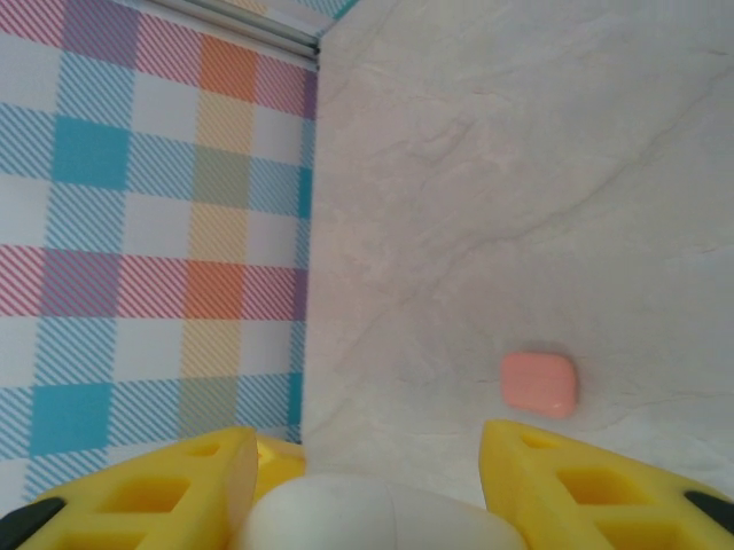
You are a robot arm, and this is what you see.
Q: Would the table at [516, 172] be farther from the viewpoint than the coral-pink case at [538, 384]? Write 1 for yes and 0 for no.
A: 1
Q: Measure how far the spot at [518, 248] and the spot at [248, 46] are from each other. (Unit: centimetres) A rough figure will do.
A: approx. 59 cm
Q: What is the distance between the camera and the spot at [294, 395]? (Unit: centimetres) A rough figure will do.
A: approx. 75 cm
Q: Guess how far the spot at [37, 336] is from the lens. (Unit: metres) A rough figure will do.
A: approx. 0.56 m
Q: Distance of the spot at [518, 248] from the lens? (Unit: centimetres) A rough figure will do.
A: approx. 37 cm
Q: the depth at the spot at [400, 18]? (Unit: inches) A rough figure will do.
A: approx. 21 in
